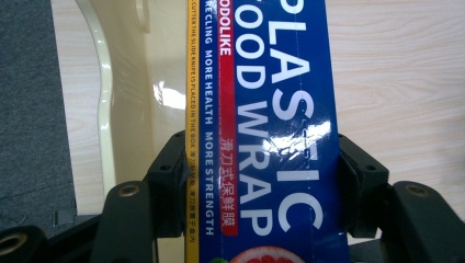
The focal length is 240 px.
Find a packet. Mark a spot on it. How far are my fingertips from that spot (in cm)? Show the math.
Where the fingertips would meet: pixel (252, 147), depth ≈ 11.4 cm
Packet: pixel (263, 210), depth ≈ 8.1 cm
Forward = object depth - fingertip depth = 8.1 - 11.4 = -3.3 cm
Right of the fingertips ≈ 0.1 cm
Down from the fingertips ≈ 1.9 cm
Distance = sqrt(forward^2 + right^2 + down^2) = sqrt((-3.3)^2 + 0.1^2 + 1.9^2) = 3.8 cm
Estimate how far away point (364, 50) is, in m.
0.403
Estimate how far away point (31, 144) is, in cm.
94.1
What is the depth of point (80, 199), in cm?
33.1
